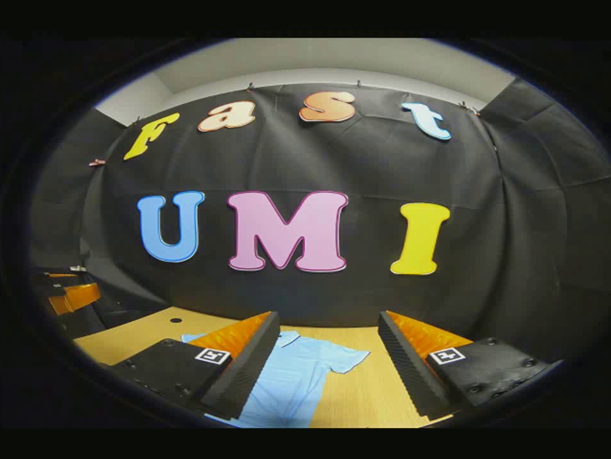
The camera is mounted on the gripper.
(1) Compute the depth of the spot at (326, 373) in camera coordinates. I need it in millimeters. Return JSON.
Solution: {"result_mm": 385}
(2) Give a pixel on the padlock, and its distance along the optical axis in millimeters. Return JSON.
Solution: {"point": null, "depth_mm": null}
